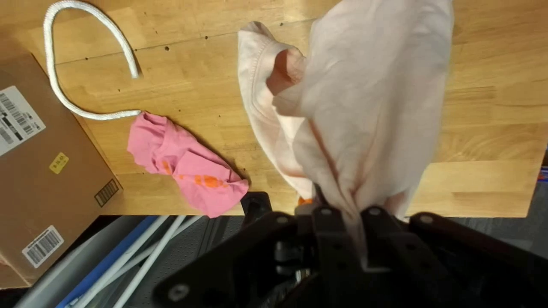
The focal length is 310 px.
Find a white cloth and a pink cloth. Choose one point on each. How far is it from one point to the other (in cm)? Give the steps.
White cloth: pixel (343, 105), depth ≈ 17.5 cm
Pink cloth: pixel (166, 150), depth ≈ 71.3 cm
Offset across the image ≈ 28.6 cm
Depth offset = 71.3 − 17.5 = 53.8 cm
Straight-line distance = √(offset across the image² + depth offset²) = √(28.6² + 53.8²) = 60.9 cm
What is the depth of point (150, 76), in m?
0.663
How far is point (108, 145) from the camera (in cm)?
79.8
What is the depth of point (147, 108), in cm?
70.9
